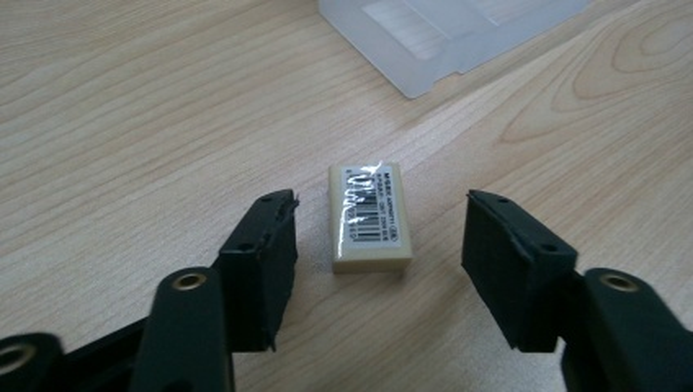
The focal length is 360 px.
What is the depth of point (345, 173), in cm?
11.1
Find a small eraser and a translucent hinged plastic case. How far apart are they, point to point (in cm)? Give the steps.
Small eraser: at (371, 242), depth ≈ 10.1 cm
Translucent hinged plastic case: at (424, 40), depth ≈ 16.2 cm
Difference across the image ≈ 9.0 cm
Depth difference = 16.2 − 10.1 = 6.1 cm
Straight-line distance = √(difference across the image² + depth difference²) = √(9.0² + 6.1²) = 10.9 cm
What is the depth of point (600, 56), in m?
0.16
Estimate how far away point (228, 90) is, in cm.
14.2
